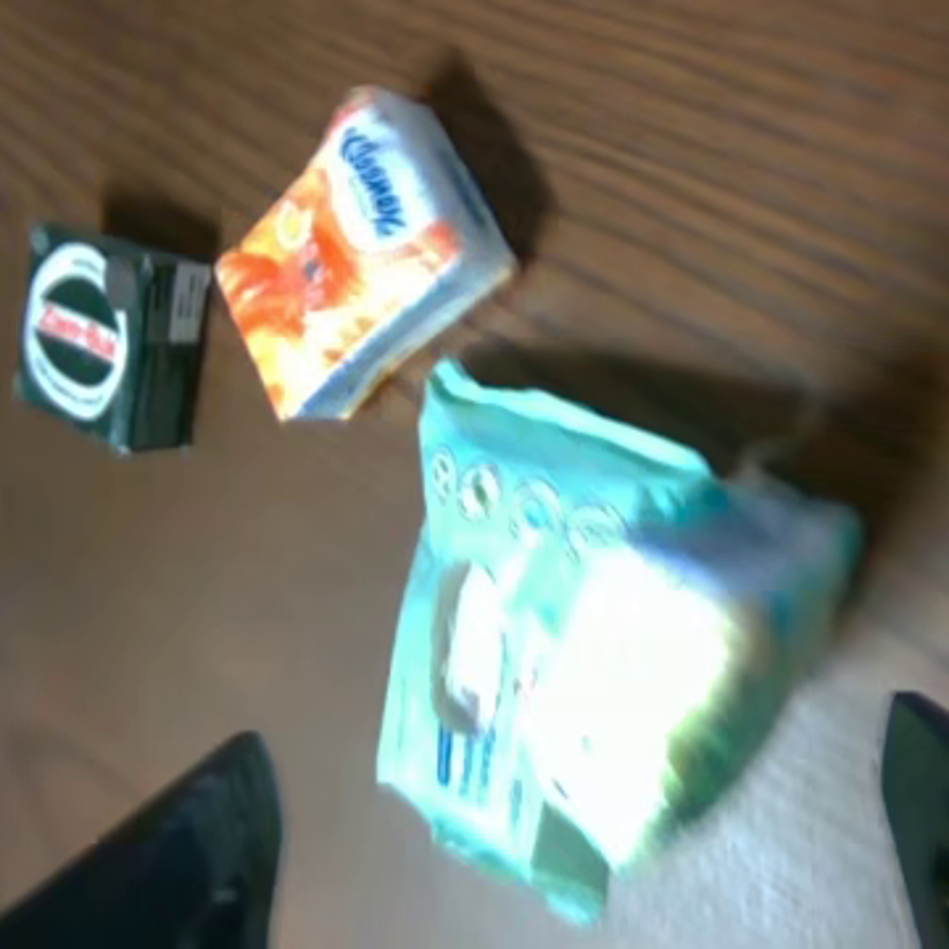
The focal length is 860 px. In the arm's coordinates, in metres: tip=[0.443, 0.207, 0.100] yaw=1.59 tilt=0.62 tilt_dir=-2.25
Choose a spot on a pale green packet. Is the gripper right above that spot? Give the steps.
Pale green packet: pixel (607, 568)
Spot straight below the gripper: (660, 702)
Offset right in the picture: about -0.012 m
Offset up in the picture: about 0.018 m
Picture right, in the arm's axes = (cos(yaw), sin(yaw)) = (cos(1.59), sin(1.59)) = (-0.019, 1.000)
Picture up, in the arm's axes = (-sin(yaw), cos(yaw)) = (-1.000, -0.019)
Move = offset right * picture right + offset up * picture up = -0.012 * (-0.019, 1.000) + 0.018 * (-1.000, -0.019) = (-0.018, -0.012) m
New position = tip + move = (0.443, 0.207) + (-0.018, -0.012) = (0.425, 0.195) m
Distance to move = sqrt((-0.018)^2 + (-0.012)^2) = 0.022 m
Lined up (within 0.02 m)? 0.022 >= 0.02, so no
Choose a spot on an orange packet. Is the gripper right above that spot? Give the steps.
Orange packet: pixel (375, 254)
Spot straight below the gripper: (660, 702)
Offset right in the picture: about -0.087 m
Offset up in the picture: about 0.081 m
Picture right, in the arm's axes = (cos(yaw), sin(yaw)) = (cos(1.59), sin(1.59)) = (-0.019, 1.000)
Picture up, in the arm's axes = (-sin(yaw), cos(yaw)) = (-1.000, -0.019)
Move = offset right * picture right + offset up * picture up = -0.087 * (-0.019, 1.000) + 0.081 * (-1.000, -0.019) = (-0.079, -0.089) m
New position = tip + move = (0.443, 0.207) + (-0.079, -0.089) = (0.364, 0.118) m
Distance to move = sqrt((-0.079)^2 + (-0.089)^2) = 0.119 m
Lined up (within 0.02 m)? 0.119 >= 0.02, so no
